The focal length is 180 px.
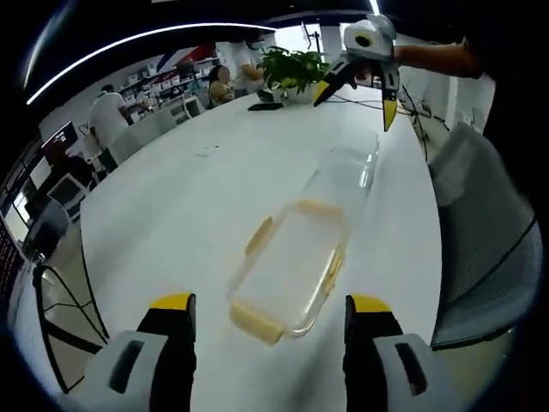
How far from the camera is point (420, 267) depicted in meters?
0.177

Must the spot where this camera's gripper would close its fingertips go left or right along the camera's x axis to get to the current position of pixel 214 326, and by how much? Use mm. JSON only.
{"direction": "left", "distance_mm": 64}

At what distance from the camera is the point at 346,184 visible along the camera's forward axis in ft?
1.020

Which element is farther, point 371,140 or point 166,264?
point 371,140

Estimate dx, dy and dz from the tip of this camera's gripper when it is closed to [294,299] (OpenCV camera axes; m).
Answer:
(0.028, 0.048, 0.063)

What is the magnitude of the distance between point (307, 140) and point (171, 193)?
37.1 centimetres

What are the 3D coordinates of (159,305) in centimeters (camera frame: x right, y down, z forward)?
(-6.5, 5.3, 8.0)

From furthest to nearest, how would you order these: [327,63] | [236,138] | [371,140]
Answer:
[327,63]
[236,138]
[371,140]

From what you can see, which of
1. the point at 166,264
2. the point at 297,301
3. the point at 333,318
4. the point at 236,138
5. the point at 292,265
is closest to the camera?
the point at 333,318

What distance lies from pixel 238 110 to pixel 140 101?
4473 mm

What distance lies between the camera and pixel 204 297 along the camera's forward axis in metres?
0.200

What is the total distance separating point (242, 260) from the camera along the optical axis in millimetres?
233

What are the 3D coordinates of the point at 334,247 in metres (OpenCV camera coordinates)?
(0.082, 0.046, 0.227)

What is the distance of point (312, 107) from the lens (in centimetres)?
71.6

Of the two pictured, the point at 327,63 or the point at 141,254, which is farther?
the point at 327,63

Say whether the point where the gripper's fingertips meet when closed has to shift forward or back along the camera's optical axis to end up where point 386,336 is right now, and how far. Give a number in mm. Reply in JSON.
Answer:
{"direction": "back", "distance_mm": 68}

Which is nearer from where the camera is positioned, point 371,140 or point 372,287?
point 372,287

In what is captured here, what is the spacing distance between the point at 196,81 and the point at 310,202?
16.432ft

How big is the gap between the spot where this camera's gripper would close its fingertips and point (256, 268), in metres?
0.101

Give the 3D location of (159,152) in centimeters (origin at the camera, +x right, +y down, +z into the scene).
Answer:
(-46.9, -25.2, 62.1)

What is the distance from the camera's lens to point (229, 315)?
0.596ft

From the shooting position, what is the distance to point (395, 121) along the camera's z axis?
0.562 m

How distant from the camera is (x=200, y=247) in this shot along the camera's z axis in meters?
0.256

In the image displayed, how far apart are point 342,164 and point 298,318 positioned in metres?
0.312

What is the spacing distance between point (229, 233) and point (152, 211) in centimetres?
21.5

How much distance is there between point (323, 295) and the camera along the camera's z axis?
18.5cm

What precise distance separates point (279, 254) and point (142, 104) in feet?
16.967
